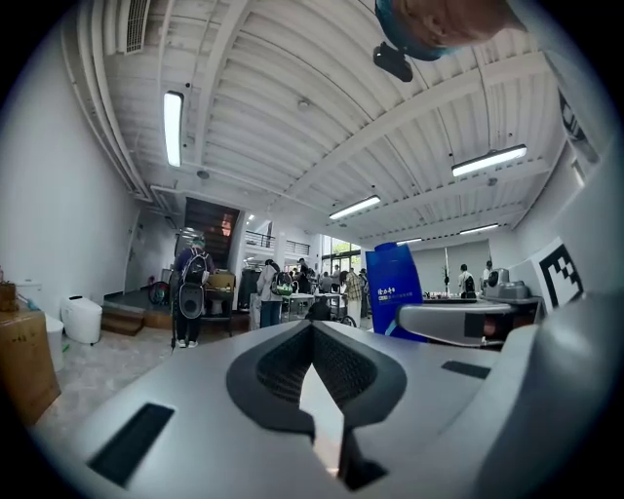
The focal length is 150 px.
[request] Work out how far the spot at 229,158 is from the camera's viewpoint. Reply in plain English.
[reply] Seen from the camera, the spot at 229,158 lies at a depth of 195.8cm.
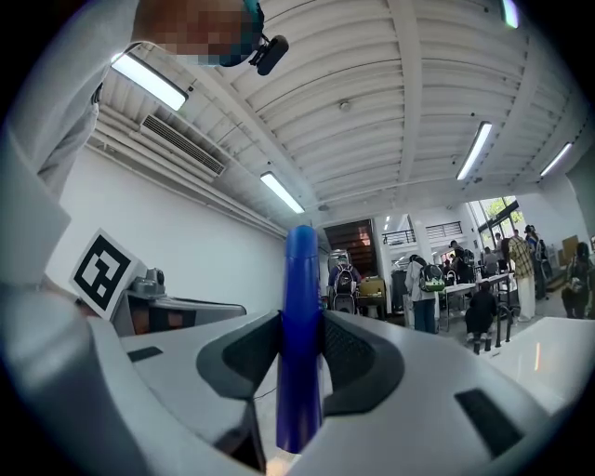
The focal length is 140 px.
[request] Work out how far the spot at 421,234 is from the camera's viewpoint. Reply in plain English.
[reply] Seen from the camera, the spot at 421,234 lies at a depth of 243.0cm.
